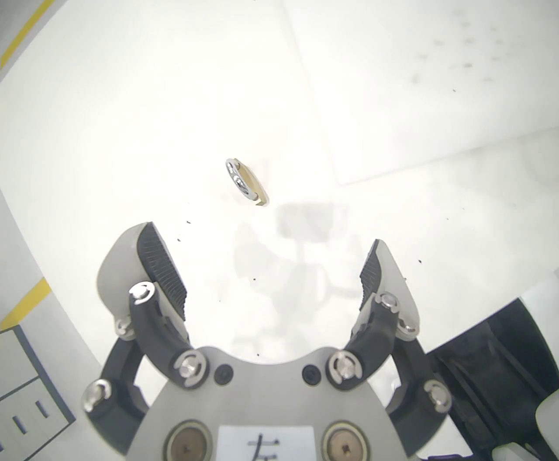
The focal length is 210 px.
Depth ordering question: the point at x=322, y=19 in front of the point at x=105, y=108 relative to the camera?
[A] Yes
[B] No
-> [A] Yes
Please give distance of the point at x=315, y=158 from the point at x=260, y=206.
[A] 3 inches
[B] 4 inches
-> [A] 3 inches
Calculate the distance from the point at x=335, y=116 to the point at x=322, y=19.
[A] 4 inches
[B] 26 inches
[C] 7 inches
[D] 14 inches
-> [A] 4 inches
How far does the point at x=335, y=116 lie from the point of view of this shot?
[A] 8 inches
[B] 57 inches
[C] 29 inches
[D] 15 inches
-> [A] 8 inches
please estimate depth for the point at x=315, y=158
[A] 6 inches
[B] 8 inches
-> [B] 8 inches
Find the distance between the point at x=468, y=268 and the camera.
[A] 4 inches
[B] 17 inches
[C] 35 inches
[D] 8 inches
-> [D] 8 inches
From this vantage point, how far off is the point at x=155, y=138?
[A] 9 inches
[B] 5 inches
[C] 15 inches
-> [A] 9 inches
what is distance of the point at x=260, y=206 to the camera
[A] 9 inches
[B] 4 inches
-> [A] 9 inches
